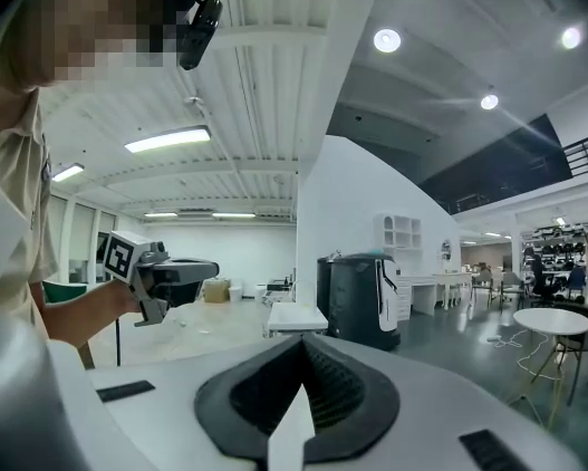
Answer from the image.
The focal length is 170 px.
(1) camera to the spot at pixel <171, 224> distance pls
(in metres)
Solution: Approximately 5.435m
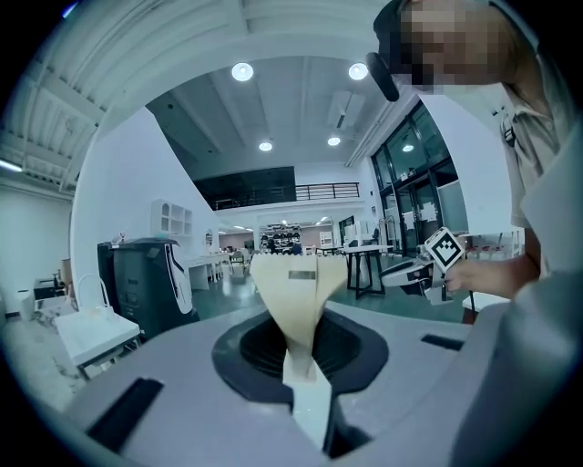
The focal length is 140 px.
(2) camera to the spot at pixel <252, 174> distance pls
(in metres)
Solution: Approximately 7.039m
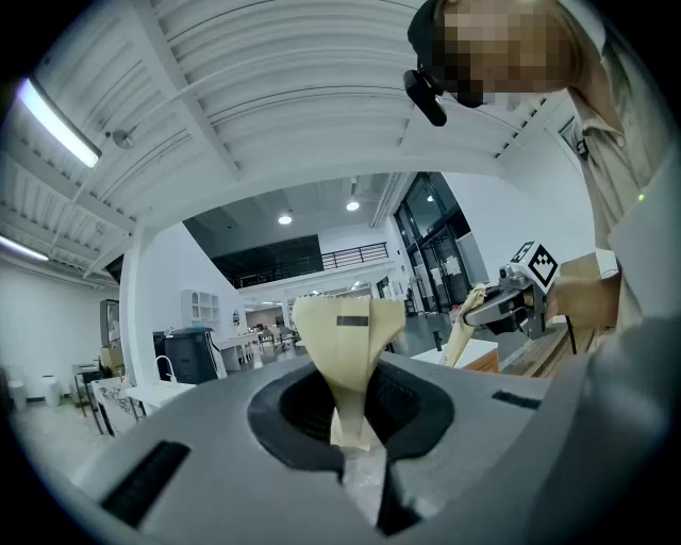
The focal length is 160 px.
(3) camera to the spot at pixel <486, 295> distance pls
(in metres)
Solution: Approximately 0.228m
